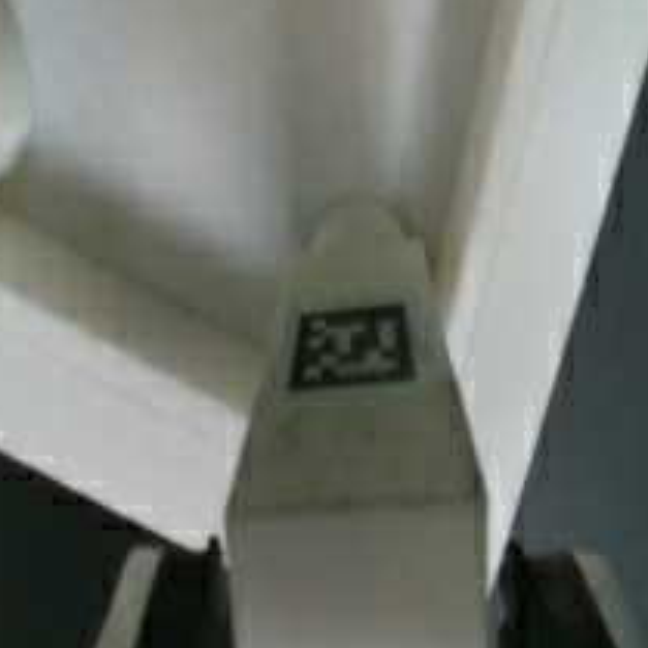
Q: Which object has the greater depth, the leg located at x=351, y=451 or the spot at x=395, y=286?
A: The spot at x=395, y=286
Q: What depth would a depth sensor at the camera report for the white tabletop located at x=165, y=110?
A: 14 centimeters
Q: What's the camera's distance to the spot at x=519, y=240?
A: 11 centimeters
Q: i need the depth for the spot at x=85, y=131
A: 14 centimeters
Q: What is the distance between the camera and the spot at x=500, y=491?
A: 13 centimeters
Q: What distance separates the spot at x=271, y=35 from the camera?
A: 13 centimeters
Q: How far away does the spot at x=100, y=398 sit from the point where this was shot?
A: 13 centimeters
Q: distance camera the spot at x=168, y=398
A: 13 centimeters
